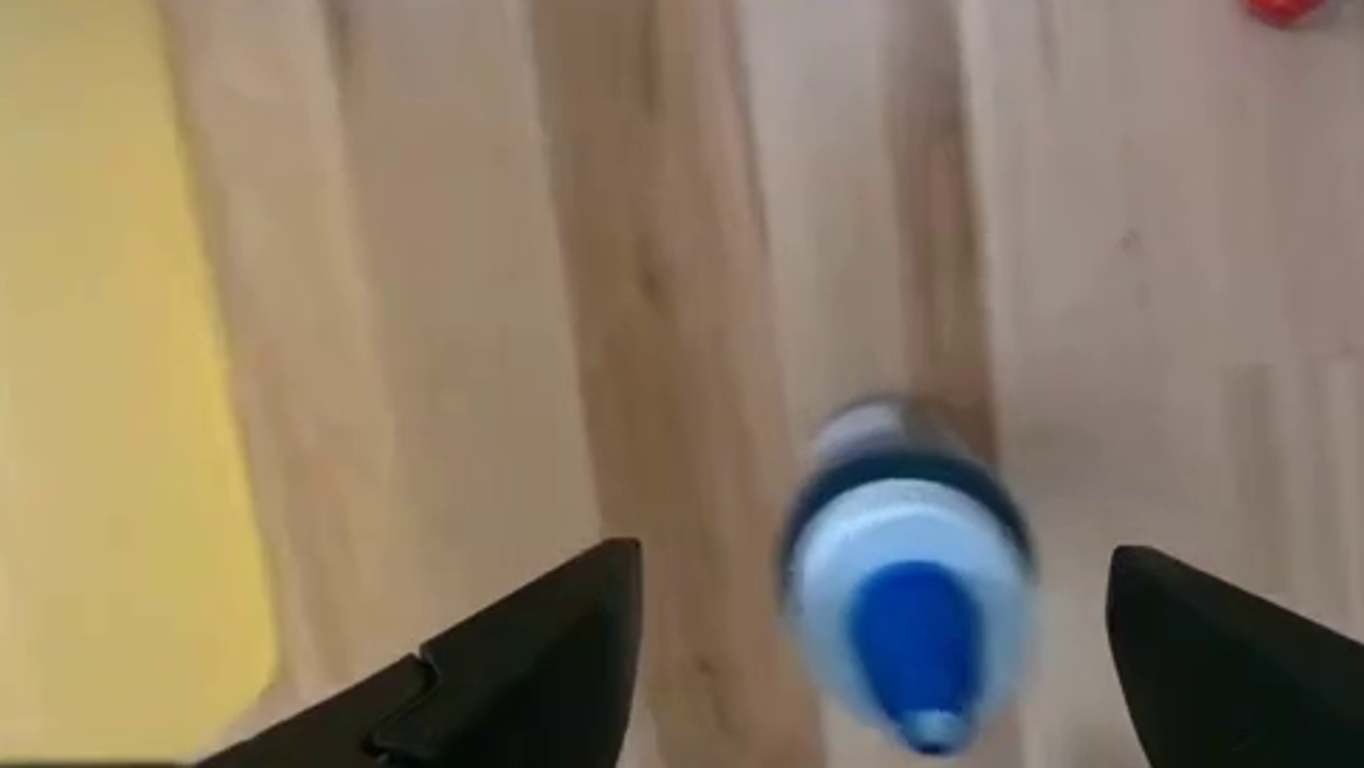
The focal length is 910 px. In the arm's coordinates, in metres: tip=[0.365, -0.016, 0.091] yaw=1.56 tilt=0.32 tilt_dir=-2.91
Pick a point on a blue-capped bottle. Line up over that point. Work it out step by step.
Blue-capped bottle: pixel (918, 609)
Going straight down, the gripper lands at: (895, 591)
Error right in the picture ≈ 0.002 m
Error up in the picture ≈ 0.001 m
Picture right, in the arm's axes = (cos(yaw), sin(yaw)) = (cos(1.56), sin(1.56)) = (0.011, 1.000)
Picture up, in the arm's axes = (-sin(yaw), cos(yaw)) = (-1.000, 0.011)
Move = error right × picture right + error up × picture up = 0.002 × (0.011, 1.000) + 0.001 × (-1.000, 0.011) = (-0.001, 0.002) m
Goal = tip + move = (0.365, -0.016) + (-0.001, 0.002) = (0.364, -0.014) m
Length of the move = √((-0.001)² + 0.002²) = 0.002 m
Already lined up (within 0.02 m)? 0.002 < 0.02, so yes
